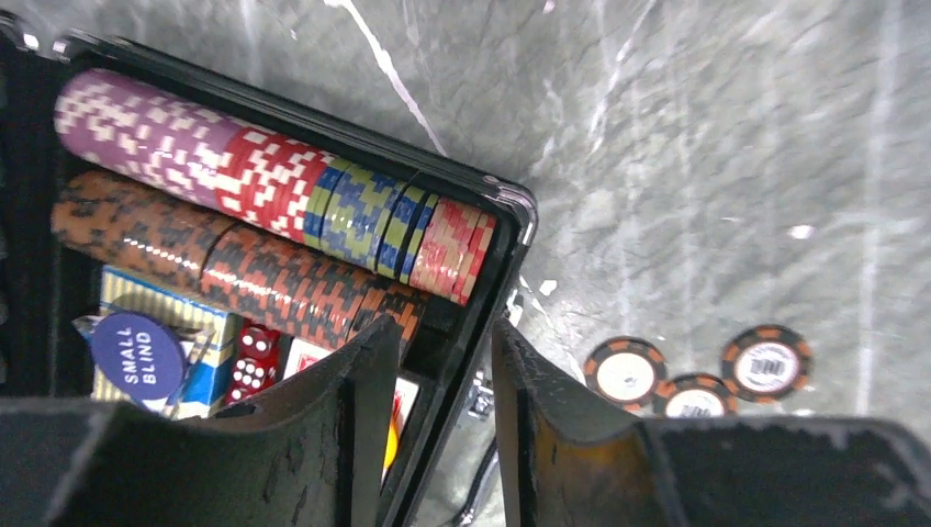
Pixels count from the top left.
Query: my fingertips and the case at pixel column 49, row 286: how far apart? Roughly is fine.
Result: Approximately 0.20m.
